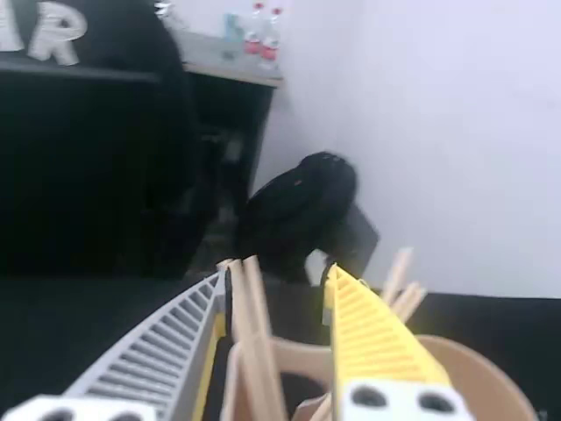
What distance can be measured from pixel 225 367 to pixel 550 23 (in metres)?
0.858

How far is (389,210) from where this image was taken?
1.147 metres

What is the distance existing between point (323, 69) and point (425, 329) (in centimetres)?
115.4

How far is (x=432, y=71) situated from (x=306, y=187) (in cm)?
50.6

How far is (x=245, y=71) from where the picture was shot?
51.46 inches

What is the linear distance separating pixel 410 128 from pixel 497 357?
76.0cm

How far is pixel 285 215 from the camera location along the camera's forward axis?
1352 mm

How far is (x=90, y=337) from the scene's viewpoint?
362mm

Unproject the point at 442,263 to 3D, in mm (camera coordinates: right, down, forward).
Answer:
(411, 140, 955)

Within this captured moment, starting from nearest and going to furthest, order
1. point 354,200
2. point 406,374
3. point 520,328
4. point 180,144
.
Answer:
point 406,374
point 520,328
point 180,144
point 354,200

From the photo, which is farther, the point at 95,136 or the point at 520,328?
the point at 95,136

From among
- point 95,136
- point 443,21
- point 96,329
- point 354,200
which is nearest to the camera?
point 96,329

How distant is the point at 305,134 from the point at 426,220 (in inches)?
26.19

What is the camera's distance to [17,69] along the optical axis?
0.500 meters

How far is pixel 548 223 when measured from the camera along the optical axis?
74.1cm

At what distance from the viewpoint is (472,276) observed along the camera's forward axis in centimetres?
87.5

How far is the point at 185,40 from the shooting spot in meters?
1.426

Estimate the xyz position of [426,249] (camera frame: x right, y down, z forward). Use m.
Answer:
(0.393, 0.112, 1.006)

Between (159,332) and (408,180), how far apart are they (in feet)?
3.521

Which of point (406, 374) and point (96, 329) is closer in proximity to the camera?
point (406, 374)

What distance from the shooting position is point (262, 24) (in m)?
1.510

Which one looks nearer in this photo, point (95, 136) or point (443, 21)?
point (95, 136)

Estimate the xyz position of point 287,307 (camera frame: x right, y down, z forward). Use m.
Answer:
(0.020, 0.114, 0.442)
